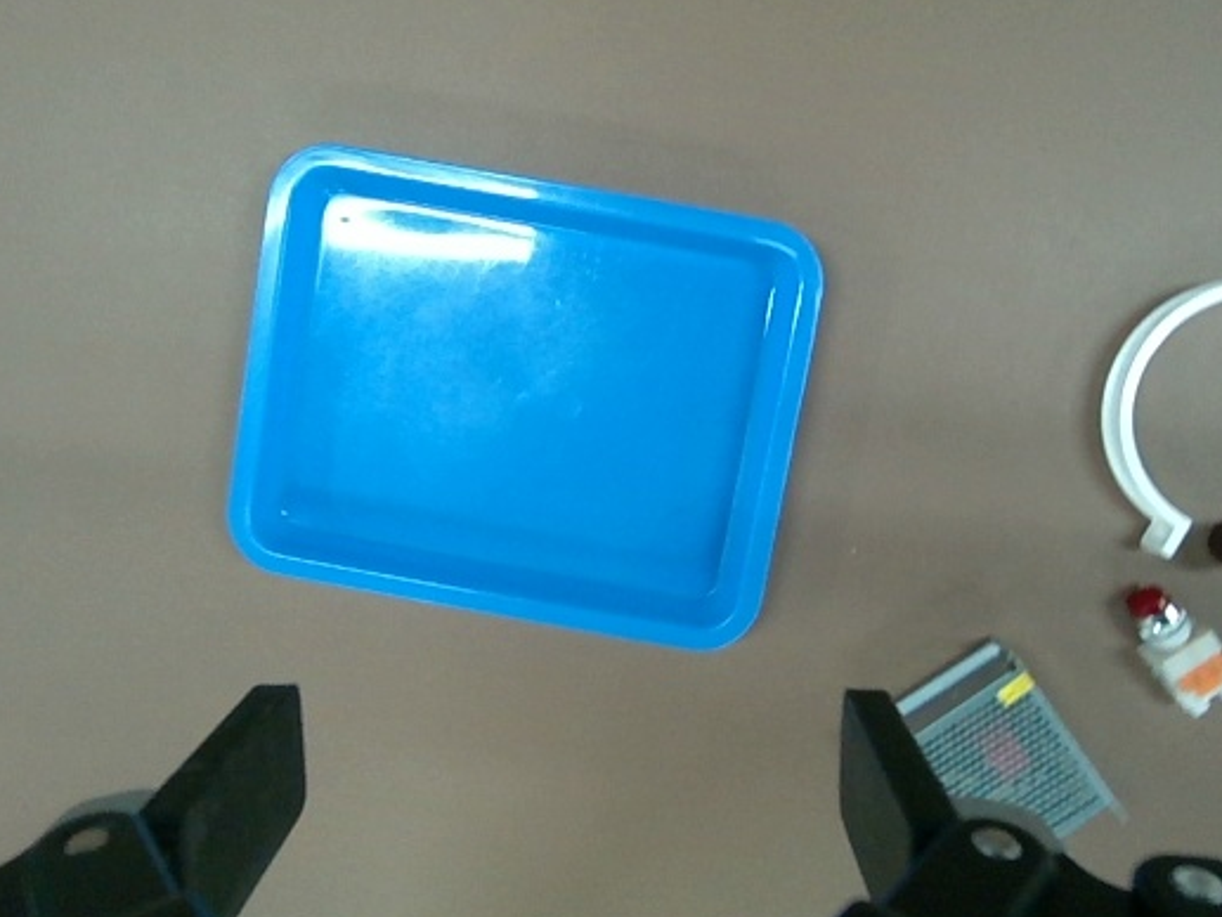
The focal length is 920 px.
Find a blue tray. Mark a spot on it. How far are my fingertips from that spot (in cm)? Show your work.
Where the fingertips would meet: at (571, 739), depth ~ 16.4 cm
Blue tray: at (523, 388), depth ~ 57.8 cm
Ahead = object depth - fingertip depth = 57.8 - 16.4 = 41.4 cm
Right of the fingertips ~ -5.6 cm
Down from the fingertips ~ -6.5 cm
Straight-line distance = sqrt(ahead**2 + right**2 + down**2) = sqrt(41.4**2 + (-5.6)**2 + (-6.5)**2) = 42.3 cm
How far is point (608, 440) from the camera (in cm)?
58.0
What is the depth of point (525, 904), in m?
0.614
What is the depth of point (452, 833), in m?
0.609
